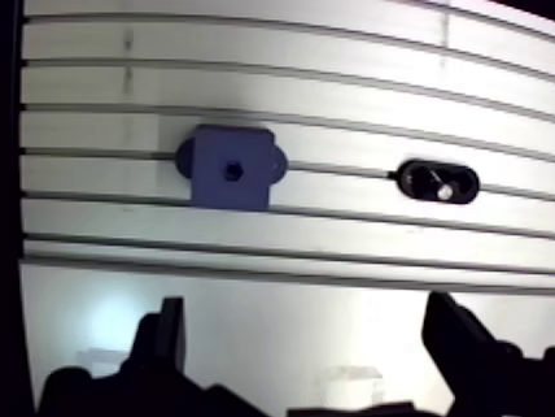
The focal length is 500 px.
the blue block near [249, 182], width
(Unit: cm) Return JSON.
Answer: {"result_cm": 7.8}
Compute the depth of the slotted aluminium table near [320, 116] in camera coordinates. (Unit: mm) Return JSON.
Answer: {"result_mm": 512}
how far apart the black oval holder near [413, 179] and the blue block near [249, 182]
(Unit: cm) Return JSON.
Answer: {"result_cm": 19.5}
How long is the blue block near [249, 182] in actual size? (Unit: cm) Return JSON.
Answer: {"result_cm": 11.8}
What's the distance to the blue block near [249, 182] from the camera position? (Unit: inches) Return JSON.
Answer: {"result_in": 18.3}
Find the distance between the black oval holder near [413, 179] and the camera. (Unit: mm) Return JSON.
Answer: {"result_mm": 520}
